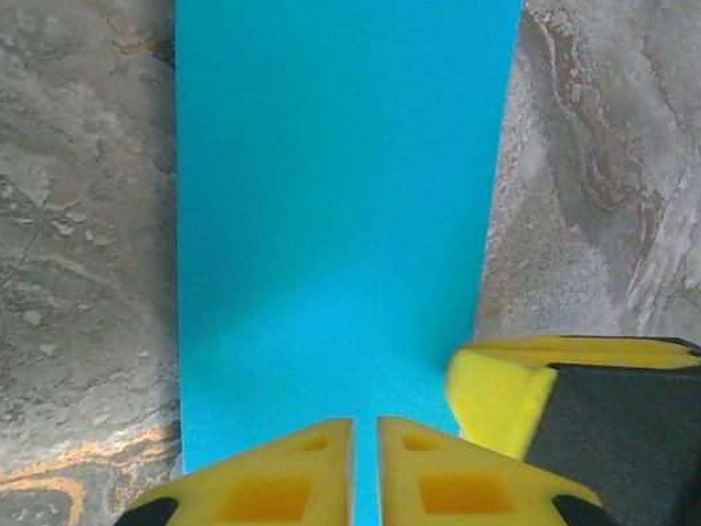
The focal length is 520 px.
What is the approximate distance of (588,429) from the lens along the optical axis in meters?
0.118

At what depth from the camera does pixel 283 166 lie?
114mm

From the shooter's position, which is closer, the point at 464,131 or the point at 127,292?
the point at 127,292

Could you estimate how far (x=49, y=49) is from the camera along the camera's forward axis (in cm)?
8.4

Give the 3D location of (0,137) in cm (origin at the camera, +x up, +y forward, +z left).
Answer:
(2.0, 8.4, 5.7)

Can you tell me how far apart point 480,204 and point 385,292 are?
4.1cm

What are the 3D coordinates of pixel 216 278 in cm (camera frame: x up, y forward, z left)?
(-0.3, 11.2, 2.9)

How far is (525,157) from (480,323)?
55mm

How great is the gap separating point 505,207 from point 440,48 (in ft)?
0.181

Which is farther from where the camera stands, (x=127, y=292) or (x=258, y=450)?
(x=127, y=292)

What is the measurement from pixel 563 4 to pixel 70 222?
0.148 m

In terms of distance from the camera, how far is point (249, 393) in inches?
4.89

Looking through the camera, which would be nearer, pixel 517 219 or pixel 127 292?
pixel 127 292

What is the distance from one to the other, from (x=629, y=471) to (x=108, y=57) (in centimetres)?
13.5

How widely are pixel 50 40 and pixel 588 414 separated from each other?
0.427 ft

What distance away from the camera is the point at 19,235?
89mm

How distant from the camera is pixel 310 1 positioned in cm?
10.7

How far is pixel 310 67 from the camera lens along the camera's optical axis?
0.112m

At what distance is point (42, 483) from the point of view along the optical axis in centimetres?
10.3

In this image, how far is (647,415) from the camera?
11.2 cm

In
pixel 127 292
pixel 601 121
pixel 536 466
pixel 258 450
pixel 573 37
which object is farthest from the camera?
pixel 601 121

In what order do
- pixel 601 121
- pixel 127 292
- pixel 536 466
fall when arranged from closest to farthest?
pixel 127 292 → pixel 536 466 → pixel 601 121

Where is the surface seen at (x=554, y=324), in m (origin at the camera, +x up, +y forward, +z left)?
(-0.024, 0.197, -0.078)
